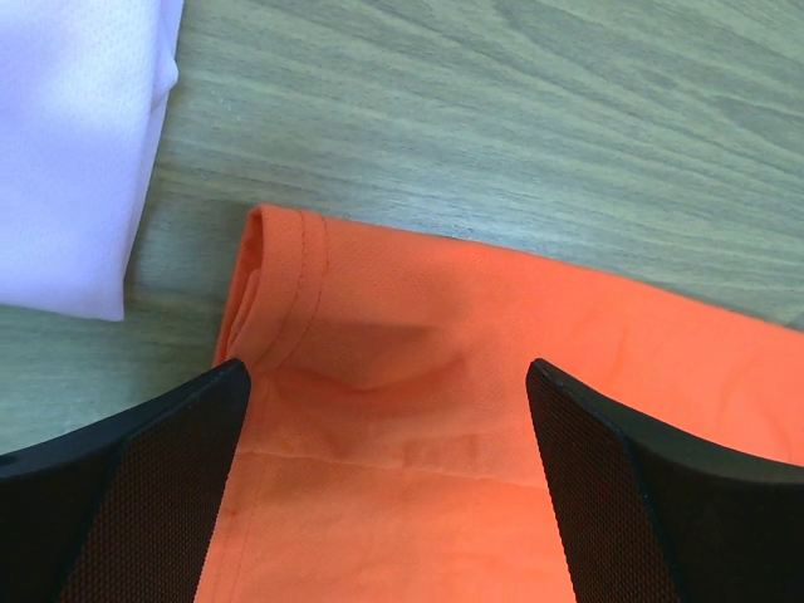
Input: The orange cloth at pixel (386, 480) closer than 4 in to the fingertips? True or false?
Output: True.
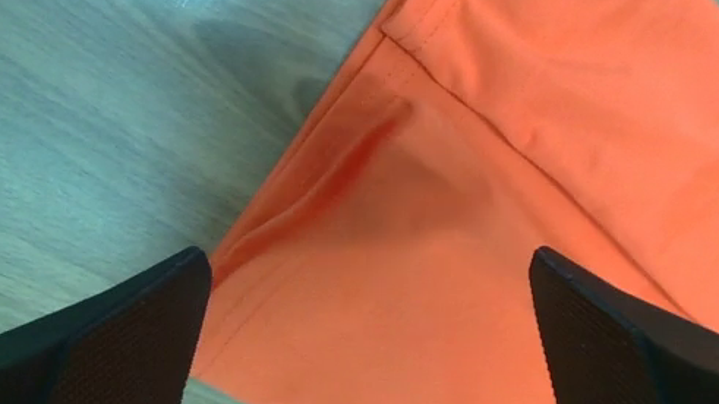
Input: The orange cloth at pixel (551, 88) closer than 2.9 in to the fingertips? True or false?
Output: False.
